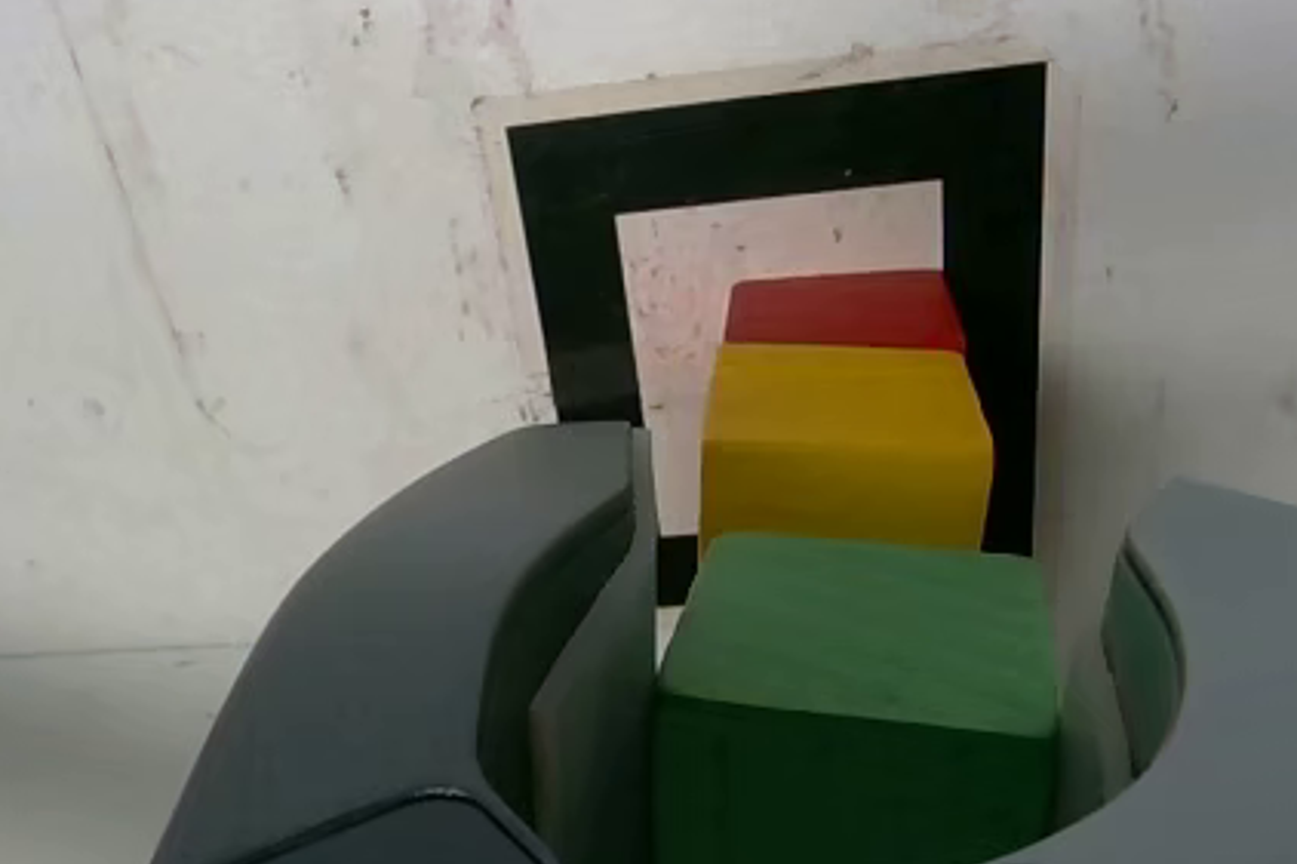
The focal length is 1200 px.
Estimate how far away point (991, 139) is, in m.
0.217
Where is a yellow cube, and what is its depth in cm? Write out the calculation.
Position in the image: (831, 441)
Opposite edges: (702, 448), (991, 448)
Span in the image = 991 - 702 = 289 px
True span ≈ 3.9 cm
Distance from the camera = focal length * true span / span in the image = 1200 * 3.9 / 289 = 16.2 cm
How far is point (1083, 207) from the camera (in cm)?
22.1
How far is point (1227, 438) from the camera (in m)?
0.242
